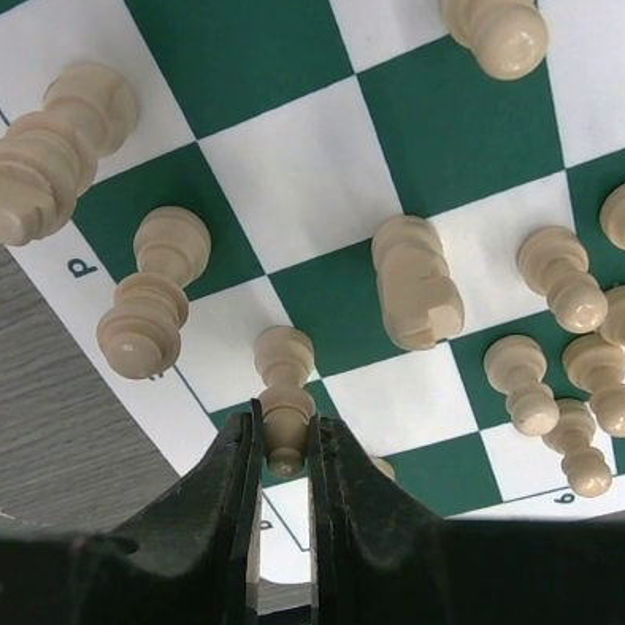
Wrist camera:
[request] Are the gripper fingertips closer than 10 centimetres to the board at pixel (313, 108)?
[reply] yes
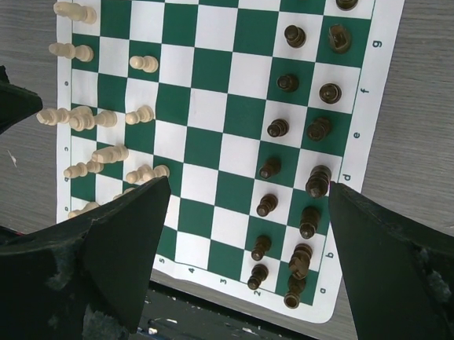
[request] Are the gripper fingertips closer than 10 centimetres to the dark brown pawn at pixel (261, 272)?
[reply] no
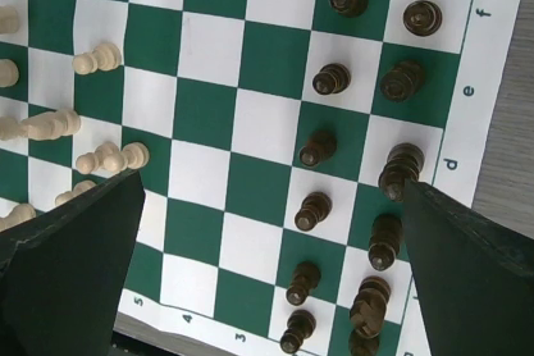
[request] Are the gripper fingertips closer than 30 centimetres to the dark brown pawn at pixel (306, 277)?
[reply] yes
